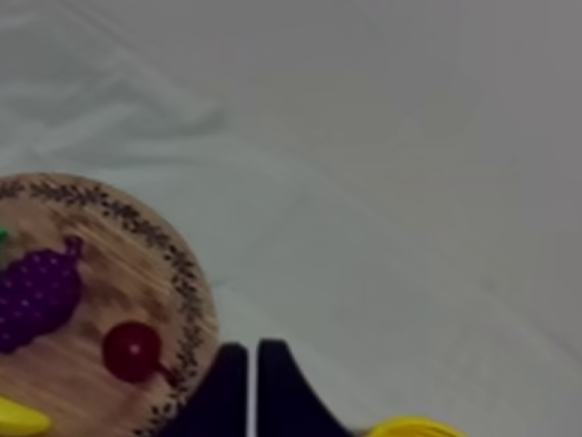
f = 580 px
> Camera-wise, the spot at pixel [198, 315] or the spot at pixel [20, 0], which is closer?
The spot at pixel [198, 315].
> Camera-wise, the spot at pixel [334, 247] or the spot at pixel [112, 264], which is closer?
The spot at pixel [112, 264].
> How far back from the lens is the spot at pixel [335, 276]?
22.3 inches.
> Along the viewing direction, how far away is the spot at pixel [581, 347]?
23.3 inches.
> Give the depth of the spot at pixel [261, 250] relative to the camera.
22.1 inches.
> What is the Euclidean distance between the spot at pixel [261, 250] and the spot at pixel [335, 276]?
3.0 inches.
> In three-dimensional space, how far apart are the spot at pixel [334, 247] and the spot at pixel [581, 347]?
12.2 inches.
